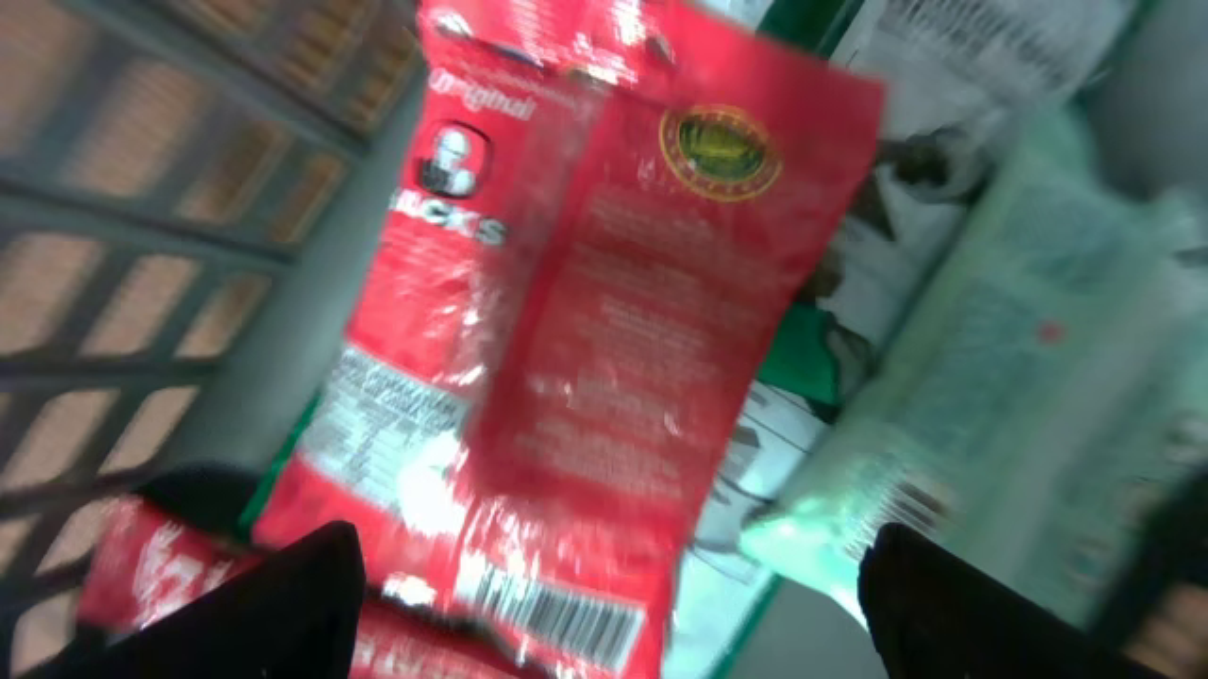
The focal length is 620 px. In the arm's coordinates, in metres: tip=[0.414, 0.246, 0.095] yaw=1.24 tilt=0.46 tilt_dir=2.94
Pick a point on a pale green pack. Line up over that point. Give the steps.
Pale green pack: pixel (1020, 321)
Where the gripper would land: (615, 494)
Offset right in the image ~ 0.093 m
Offset up in the image ~ 0.039 m
Image right, in the arm's axes = (cos(yaw), sin(yaw)) = (cos(1.24), sin(1.24)) = (0.325, 0.946)
Image up, in the arm's axes = (-sin(yaw), cos(yaw)) = (-0.946, 0.325)
Move = offset right * image right + offset up * image up = 0.093 * (0.325, 0.946) + 0.039 * (-0.946, 0.325) = (-0.007, 0.101) m
Target = tip + move = (0.414, 0.246) + (-0.007, 0.101) = (0.407, 0.347) m
Distance to move = sqrt((-0.007)**2 + 0.101**2) = 0.101 m
Lined up before moving (within 0.02 m)? 0.101 >= 0.02, so no
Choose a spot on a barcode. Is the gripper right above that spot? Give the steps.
Barcode: pixel (550, 608)
Where the gripper would land: (615, 494)
Offset right in the image ~ -0.014 m
Offset up in the image ~ -0.027 m
Image right, in the arm's axes = (cos(yaw), sin(yaw)) = (cos(1.24), sin(1.24)) = (0.325, 0.946)
Image up, in the arm's axes = (-sin(yaw), cos(yaw)) = (-0.946, 0.325)
Move = offset right * image right + offset up * image up = -0.014 * (0.325, 0.946) + (-0.027) * (-0.946, 0.325) = (0.021, -0.022) m
Target = tip + move = (0.414, 0.246) + (0.021, -0.022) = (0.435, 0.224) m
Distance to move = sqrt(0.021**2 + (-0.022)**2) = 0.030 m
Lined up (within 0.02 m)? 0.030 >= 0.02, so no
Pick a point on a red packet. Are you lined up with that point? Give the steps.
Red packet: pixel (587, 321)
Where the gripper would land: (615, 494)
Offset right in the image ~ -0.006 m
Offset up in the image ~ 0.038 m
Image right, in the arm's axes = (cos(yaw), sin(yaw)) = (cos(1.24), sin(1.24)) = (0.325, 0.946)
Image up, in the arm's axes = (-sin(yaw), cos(yaw)) = (-0.946, 0.325)
Move = offset right * image right + offset up * image up = -0.006 * (0.325, 0.946) + 0.038 * (-0.946, 0.325) = (-0.038, 0.007) m
Target = tip + move = (0.414, 0.246) + (-0.038, 0.007) = (0.376, 0.253) m
Distance to move = sqrt((-0.038)**2 + 0.007**2) = 0.039 m
Lined up (within 0.02 m)? 0.039 >= 0.02, so no
